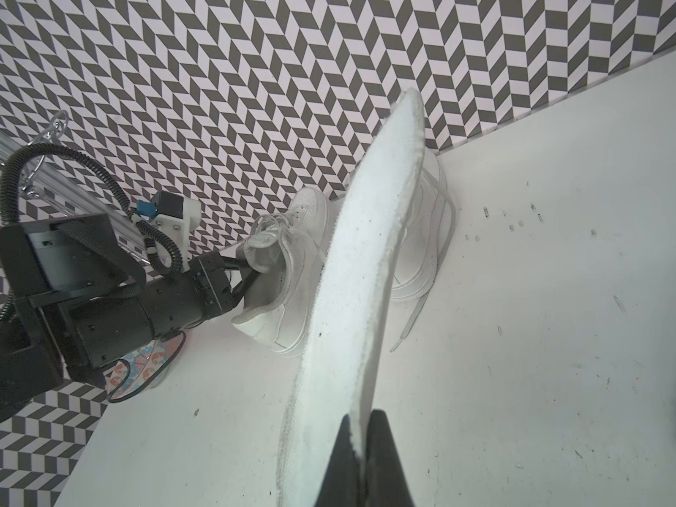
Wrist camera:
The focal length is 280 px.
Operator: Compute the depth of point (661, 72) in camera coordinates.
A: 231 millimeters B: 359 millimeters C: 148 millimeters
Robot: B
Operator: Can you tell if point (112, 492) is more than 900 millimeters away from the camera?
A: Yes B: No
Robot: B
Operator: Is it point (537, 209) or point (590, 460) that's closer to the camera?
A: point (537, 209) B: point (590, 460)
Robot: B
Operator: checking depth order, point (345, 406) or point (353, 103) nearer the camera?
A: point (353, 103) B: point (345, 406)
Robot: B
